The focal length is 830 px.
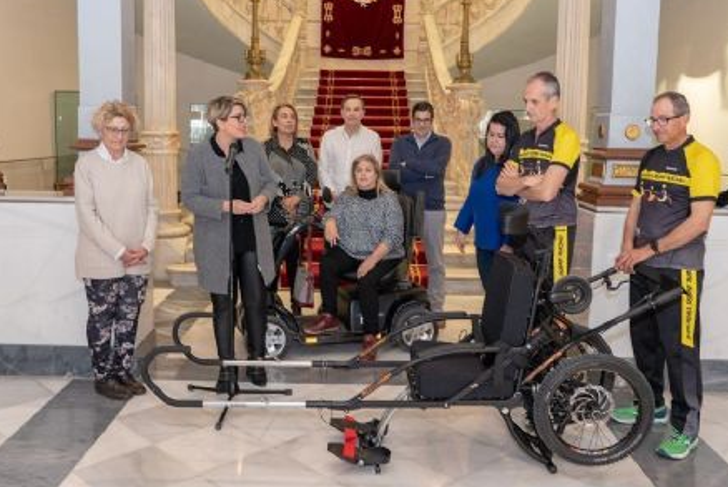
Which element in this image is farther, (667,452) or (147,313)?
(147,313)

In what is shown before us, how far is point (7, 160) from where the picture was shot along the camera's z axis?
10.5m

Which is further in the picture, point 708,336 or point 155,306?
point 155,306

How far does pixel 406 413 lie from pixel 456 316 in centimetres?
80

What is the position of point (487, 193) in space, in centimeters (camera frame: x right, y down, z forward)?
(80, -33, 540)

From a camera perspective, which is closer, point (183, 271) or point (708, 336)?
point (708, 336)

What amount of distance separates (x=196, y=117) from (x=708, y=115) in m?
8.94

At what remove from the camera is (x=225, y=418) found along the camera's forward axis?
184 inches

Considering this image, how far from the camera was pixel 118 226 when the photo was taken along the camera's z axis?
4.82 metres

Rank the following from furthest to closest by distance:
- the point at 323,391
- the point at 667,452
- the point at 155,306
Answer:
the point at 155,306, the point at 323,391, the point at 667,452

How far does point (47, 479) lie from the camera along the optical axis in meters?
3.91

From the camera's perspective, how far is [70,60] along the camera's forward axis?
40.1 ft

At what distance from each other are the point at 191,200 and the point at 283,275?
3.17m

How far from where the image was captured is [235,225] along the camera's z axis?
4.77 metres

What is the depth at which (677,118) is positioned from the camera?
13.3 feet

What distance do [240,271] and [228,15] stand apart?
8601mm

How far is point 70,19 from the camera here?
39.8 ft

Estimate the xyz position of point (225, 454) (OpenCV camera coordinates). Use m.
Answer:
(-0.70, 1.06, 4.22)

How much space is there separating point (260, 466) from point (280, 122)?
2.78m

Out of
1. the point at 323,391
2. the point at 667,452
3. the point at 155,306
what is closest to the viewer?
the point at 667,452

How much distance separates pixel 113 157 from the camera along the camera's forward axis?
4.82 meters

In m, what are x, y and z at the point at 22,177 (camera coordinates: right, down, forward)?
(-4.56, -0.89, 10.92)

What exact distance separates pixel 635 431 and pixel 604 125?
2.27m
